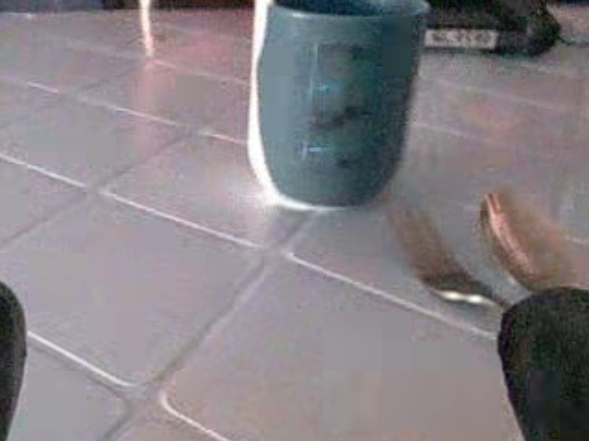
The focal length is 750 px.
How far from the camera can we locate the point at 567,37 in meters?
0.740

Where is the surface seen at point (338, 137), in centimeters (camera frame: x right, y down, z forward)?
(1.9, -3.6, 33.1)

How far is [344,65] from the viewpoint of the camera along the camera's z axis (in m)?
0.315

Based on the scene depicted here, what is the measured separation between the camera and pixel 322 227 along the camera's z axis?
34.4 cm

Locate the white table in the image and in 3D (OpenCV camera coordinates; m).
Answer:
(167, 321), at (-0.046, 0.037, 0.265)

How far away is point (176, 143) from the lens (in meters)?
0.432

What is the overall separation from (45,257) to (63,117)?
0.183 metres

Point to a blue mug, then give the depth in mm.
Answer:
[336, 93], 320 mm

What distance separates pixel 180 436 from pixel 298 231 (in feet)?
0.468

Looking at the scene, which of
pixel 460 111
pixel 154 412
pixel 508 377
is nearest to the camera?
pixel 508 377

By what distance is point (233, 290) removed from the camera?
289 millimetres

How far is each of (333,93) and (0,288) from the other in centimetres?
24.3

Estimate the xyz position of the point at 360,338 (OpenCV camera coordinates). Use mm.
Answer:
(23, 42, 267)

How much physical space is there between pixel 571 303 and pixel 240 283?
0.678 ft

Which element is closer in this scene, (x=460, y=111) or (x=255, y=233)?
(x=255, y=233)

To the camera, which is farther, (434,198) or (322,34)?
(434,198)

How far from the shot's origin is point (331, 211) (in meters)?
0.358

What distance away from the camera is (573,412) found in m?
0.086

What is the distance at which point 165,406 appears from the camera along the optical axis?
22.4cm
